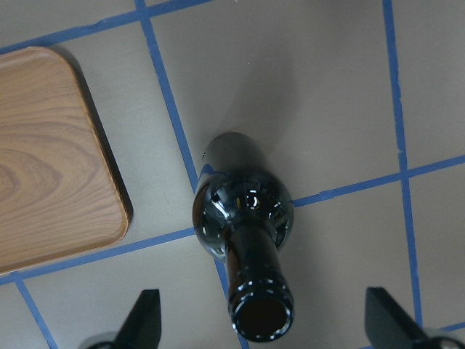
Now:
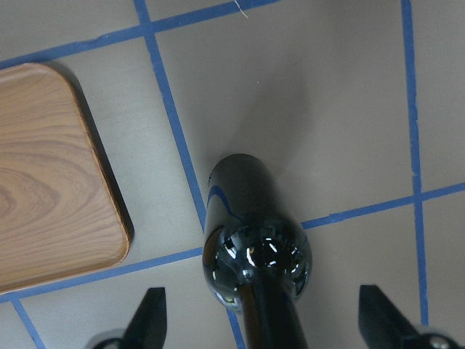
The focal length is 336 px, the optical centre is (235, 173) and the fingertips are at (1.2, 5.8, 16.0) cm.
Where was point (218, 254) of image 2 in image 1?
[206, 210]
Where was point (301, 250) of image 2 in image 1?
[284, 206]
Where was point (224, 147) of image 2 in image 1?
[218, 125]
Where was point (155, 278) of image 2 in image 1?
[154, 256]
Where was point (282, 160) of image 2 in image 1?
[272, 138]
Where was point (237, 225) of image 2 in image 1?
[223, 180]
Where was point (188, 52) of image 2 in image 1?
[182, 35]
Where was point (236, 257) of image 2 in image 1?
[222, 209]
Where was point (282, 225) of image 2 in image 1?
[268, 181]
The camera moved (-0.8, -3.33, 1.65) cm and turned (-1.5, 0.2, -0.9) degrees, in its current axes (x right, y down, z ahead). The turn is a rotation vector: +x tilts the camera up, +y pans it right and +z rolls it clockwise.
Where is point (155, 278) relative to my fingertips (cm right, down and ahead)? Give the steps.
Same point in image 1: (154, 256)
Lens distortion: small
Corrected for the turn = (154, 256) rotated by (1.5, -0.2, 0.9) degrees = (152, 246)
Disparity in y = 246 - 278 = -32 px
Pixels from centre = 246 - 173 = 73 px
Depth = (focal length × move down - pixels from centre × move ahead) / disparity = (336 × (-3.33) - 73 × 1.65) / (-32) = (-1118.88 - 120.45) / (-32) = -1239.33 / (-32) = 38.7 cm
Right of the camera = (x - centre x) × depth / focal length = (155 - 235) × 38.7 / 336 = -9.2 cm
Down from the camera = (y - centre y) × depth / focal length = (278 - 173) × 38.7 / 336 = 12.1 cm
Offset = (right, down, depth) - fingertips = (-9.2, 12.1, 38.7) - (1.2, 5.8, 16.0) = (-10.4, 6.3, 22.7) cm
Between the fingers? no
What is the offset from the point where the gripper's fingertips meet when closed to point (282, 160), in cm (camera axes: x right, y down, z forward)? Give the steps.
Same point in image 1: (272, 138)
Lens distortion: small
Corrected for the turn = (272, 138) rotated by (1.5, -0.2, 0.9) degrees = (272, 130)
Disparity in y = 130 - 160 = -30 px
Pixels from centre = 130 - 173 = -43 px
Depth = (focal length × move down - pixels from centre × move ahead) / disparity = (336 × (-3.33) - (-43) × 1.65) / (-30) = (-1118.88 - (-70.95)) / (-30) = -1047.93 / (-30) = 34.9 cm
Right of the camera = (x - centre x) × depth / focal length = (282 - 235) × 34.9 / 336 = 4.9 cm
Down from the camera = (y - centre y) × depth / focal length = (160 - 173) × 34.9 / 336 = -1.4 cm
Offset = (right, down, depth) - fingertips = (4.9, -1.4, 34.9) - (1.2, 5.8, 16.0) = (3.7, -7.2, 18.9) cm
Between the fingers? no
